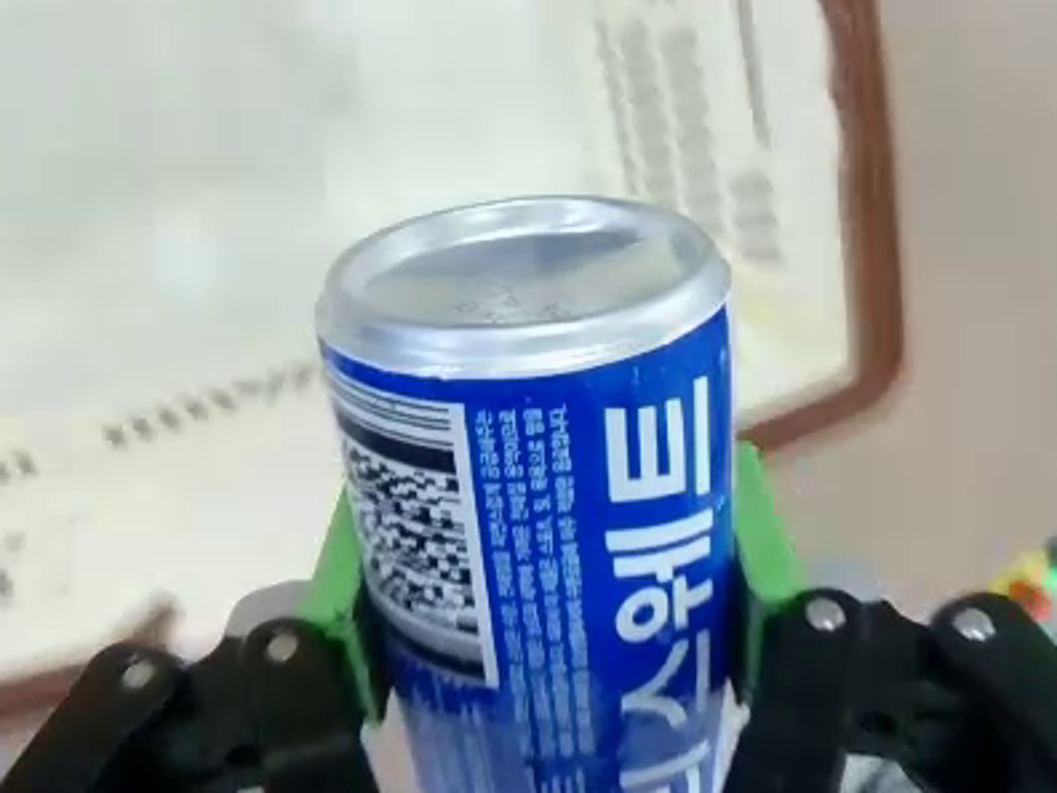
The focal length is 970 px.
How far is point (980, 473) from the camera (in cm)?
60.5
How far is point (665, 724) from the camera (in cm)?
11.2
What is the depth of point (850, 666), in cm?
9.3
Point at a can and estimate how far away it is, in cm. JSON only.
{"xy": [529, 377], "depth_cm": 9.7}
